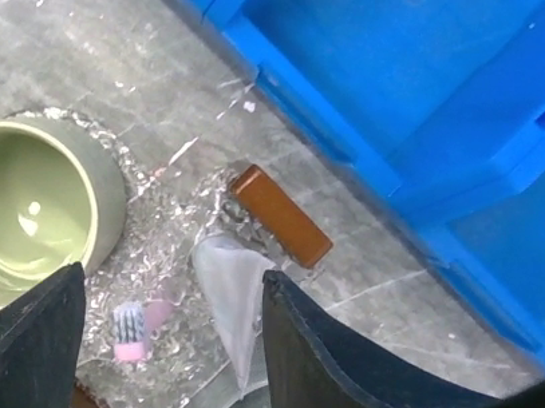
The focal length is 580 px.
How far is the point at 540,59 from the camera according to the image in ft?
1.055

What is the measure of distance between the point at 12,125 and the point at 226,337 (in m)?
0.138

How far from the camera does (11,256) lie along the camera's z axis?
0.341 m

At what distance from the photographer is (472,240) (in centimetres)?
39.7

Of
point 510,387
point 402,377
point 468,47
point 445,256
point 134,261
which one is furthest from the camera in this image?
point 510,387

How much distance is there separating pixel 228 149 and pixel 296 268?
88 mm

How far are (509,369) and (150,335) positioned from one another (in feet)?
0.793

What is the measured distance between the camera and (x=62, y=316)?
11.9 cm

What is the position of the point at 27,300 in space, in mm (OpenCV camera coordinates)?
(-49, 19, 111)

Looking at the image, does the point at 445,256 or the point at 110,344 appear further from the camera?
the point at 110,344

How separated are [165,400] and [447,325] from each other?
0.632 ft

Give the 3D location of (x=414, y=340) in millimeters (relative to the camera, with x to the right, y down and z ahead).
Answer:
(92, 90, 399)

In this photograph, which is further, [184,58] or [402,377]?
[184,58]

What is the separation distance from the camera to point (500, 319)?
36.0cm

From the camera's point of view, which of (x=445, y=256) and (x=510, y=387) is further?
(x=510, y=387)

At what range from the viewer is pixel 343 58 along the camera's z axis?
14.61 inches

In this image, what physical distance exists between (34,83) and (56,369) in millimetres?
271

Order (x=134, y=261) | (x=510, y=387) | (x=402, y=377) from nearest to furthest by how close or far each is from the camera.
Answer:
(x=402, y=377) < (x=134, y=261) < (x=510, y=387)

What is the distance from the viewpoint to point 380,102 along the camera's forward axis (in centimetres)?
37.8

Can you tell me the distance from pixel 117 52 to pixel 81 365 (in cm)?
19.9

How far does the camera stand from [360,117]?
376 mm

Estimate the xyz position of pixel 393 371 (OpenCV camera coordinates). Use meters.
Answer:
(0.017, 0.024, 0.084)

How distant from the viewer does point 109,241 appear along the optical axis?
12.08 inches
